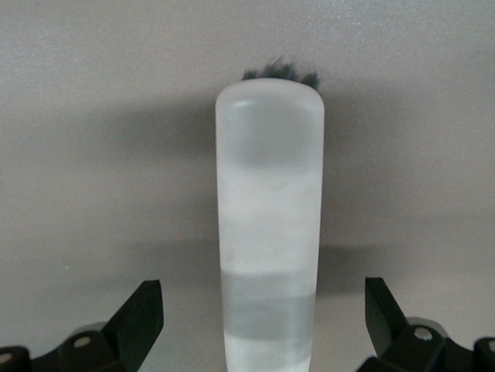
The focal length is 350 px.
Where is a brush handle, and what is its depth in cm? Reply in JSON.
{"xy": [269, 118], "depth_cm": 12.8}
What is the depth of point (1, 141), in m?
0.179
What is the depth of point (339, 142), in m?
0.168
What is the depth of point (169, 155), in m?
0.176
